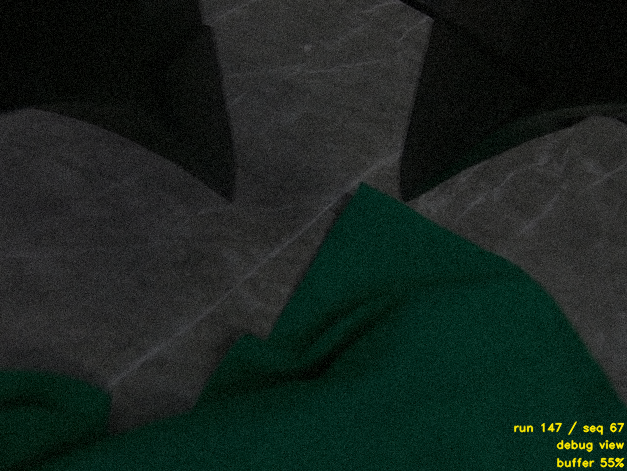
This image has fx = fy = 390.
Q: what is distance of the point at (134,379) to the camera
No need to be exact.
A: 16 cm.
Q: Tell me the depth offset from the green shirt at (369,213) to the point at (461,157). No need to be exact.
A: -10 cm.
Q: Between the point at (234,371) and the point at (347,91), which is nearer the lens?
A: The point at (234,371).
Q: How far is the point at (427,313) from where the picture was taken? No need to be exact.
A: 15 cm.
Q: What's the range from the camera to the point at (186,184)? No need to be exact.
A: 19 cm.
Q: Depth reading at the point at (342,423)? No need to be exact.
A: 13 cm.
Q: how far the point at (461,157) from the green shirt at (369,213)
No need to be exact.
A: 10 cm.
